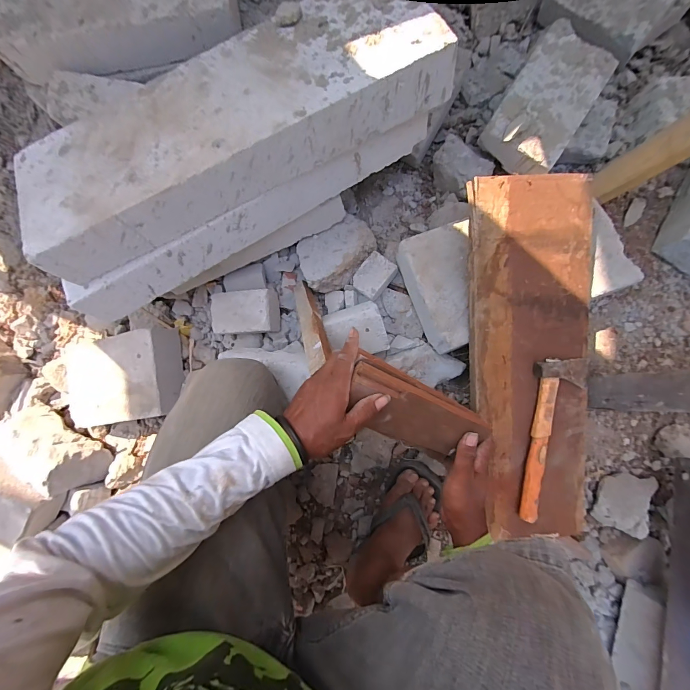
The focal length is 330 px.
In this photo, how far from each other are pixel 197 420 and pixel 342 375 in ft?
0.626

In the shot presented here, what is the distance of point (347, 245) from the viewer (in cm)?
61.5

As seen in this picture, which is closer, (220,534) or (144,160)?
(220,534)

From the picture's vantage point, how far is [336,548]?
631 millimetres

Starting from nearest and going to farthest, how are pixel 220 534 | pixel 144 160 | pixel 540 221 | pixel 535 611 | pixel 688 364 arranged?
1. pixel 535 611
2. pixel 220 534
3. pixel 144 160
4. pixel 540 221
5. pixel 688 364

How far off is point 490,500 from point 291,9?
78.2 centimetres

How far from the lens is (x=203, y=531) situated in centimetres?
31.8

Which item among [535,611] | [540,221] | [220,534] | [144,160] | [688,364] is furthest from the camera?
[688,364]

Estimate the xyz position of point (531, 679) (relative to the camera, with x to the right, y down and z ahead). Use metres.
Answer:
(0.102, 0.181, 0.175)

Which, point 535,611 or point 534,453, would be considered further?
point 534,453

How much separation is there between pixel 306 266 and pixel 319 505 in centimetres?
46.0

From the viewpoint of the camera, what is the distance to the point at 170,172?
42.0 centimetres

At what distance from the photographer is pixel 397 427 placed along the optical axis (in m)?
0.419

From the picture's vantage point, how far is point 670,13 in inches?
25.93

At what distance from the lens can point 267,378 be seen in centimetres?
47.5

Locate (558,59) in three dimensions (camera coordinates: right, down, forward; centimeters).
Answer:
(35.0, -46.6, 53.4)

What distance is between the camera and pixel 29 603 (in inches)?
8.30

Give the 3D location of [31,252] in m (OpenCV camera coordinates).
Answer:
(-0.404, -0.119, 0.426)

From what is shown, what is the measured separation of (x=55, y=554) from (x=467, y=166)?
0.747m

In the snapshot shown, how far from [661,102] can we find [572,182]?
1.268 ft

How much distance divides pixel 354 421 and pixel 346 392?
0.111ft

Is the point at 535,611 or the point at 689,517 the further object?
the point at 689,517

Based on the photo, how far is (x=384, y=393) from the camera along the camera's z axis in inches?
15.38
